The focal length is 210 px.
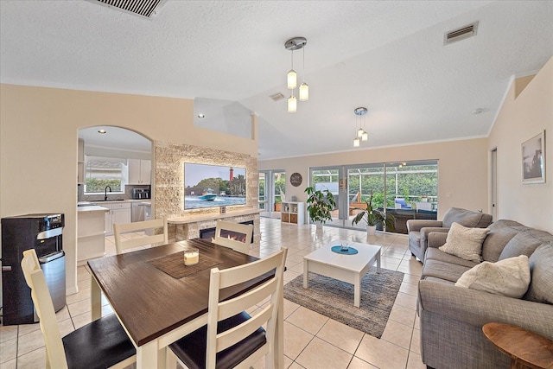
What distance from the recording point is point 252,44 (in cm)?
235

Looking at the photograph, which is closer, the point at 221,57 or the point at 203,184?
the point at 221,57

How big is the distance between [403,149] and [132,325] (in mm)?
6377

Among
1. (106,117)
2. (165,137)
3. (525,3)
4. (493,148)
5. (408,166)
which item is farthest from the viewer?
(408,166)

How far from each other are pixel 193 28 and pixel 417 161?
569 cm

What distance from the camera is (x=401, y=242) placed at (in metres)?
4.98

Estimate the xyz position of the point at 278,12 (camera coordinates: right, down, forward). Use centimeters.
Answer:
(2, -156, 193)

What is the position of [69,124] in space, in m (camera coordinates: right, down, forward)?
(-2.52, -0.73, 2.58)

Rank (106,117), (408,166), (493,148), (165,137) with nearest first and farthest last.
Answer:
1. (106,117)
2. (165,137)
3. (493,148)
4. (408,166)

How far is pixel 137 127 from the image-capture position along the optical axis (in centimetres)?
318

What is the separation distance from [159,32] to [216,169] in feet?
8.55

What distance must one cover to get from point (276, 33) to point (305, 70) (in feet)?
3.45

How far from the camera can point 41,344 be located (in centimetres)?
184

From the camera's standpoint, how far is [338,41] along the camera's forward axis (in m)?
2.44

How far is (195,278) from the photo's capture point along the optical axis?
1348 mm

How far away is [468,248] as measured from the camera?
259cm

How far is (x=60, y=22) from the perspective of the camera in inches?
67.0

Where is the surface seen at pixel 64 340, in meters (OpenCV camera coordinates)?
(-1.20, 0.88, 1.20)

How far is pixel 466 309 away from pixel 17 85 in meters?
4.52

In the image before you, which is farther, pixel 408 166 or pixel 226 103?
pixel 408 166

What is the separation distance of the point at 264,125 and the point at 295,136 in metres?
0.90

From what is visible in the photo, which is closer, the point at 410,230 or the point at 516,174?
the point at 516,174

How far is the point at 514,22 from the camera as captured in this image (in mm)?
2270
